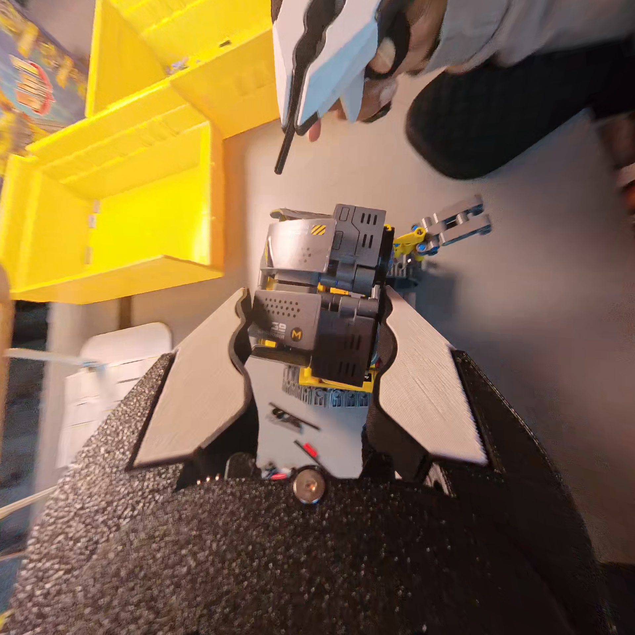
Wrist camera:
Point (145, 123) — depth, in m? 0.340 metres
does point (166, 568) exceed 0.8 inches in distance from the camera yes
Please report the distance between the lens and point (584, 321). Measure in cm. 23.4 centimetres
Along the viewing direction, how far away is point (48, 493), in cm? 28.0 centimetres
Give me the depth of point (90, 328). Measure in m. 0.417 metres
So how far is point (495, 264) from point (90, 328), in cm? 55.7 centimetres
